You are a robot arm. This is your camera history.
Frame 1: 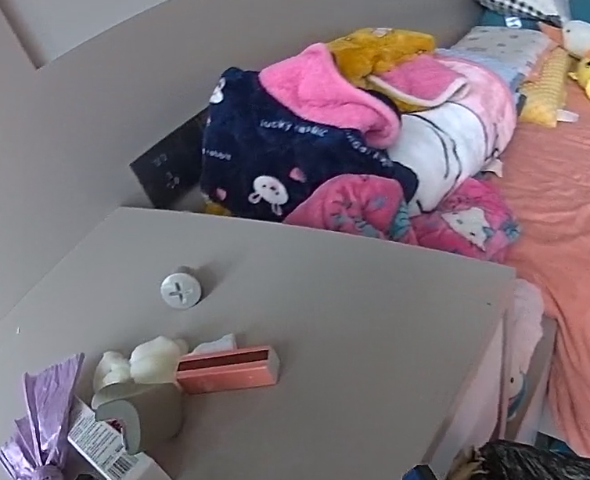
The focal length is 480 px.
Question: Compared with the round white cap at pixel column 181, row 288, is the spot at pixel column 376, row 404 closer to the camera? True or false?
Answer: True

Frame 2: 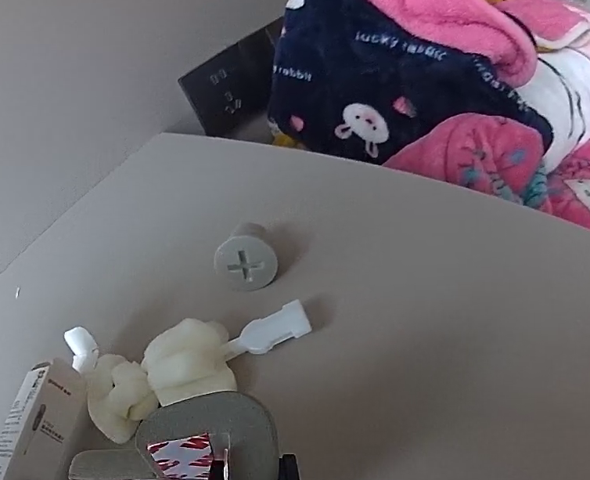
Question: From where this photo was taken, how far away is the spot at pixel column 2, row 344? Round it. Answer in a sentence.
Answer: Measured from the camera, the spot at pixel column 2, row 344 is 30 centimetres away.

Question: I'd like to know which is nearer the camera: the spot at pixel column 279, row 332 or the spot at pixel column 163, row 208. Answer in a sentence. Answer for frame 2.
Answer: Between the spot at pixel column 279, row 332 and the spot at pixel column 163, row 208, the lens is nearest to the spot at pixel column 279, row 332.

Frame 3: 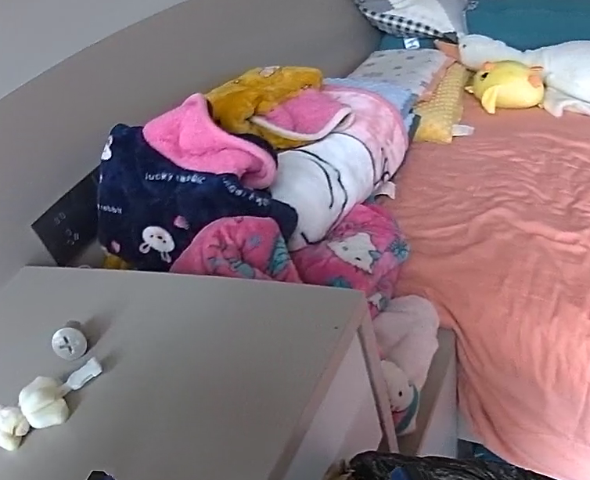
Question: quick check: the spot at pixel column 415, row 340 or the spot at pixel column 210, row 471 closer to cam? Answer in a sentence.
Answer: Of the spot at pixel column 415, row 340 and the spot at pixel column 210, row 471, the shallower in depth is the spot at pixel column 210, row 471.

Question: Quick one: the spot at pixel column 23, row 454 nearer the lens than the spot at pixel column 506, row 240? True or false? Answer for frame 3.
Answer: True

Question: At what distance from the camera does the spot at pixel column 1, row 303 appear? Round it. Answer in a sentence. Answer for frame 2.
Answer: The scene depth at the spot at pixel column 1, row 303 is 35 centimetres.

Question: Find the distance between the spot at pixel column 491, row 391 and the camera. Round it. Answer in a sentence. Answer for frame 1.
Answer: The camera sees the spot at pixel column 491, row 391 at a depth of 33 centimetres.

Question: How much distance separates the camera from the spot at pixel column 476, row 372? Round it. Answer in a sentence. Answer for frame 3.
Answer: The range from the camera to the spot at pixel column 476, row 372 is 72 centimetres.

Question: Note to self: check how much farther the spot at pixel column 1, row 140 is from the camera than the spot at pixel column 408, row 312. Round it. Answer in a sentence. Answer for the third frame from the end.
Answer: Along the optical axis, the spot at pixel column 1, row 140 is offset behind the spot at pixel column 408, row 312 by 17 centimetres.

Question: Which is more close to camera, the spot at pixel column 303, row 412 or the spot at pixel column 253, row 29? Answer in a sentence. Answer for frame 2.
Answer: Of the spot at pixel column 303, row 412 and the spot at pixel column 253, row 29, nearest the camera position is the spot at pixel column 303, row 412.

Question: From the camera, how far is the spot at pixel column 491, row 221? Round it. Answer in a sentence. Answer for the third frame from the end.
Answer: The spot at pixel column 491, row 221 sits 65 centimetres from the camera.

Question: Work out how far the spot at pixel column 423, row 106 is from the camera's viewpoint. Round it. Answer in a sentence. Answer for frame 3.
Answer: The estimated depth of the spot at pixel column 423, row 106 from the camera is 119 centimetres.

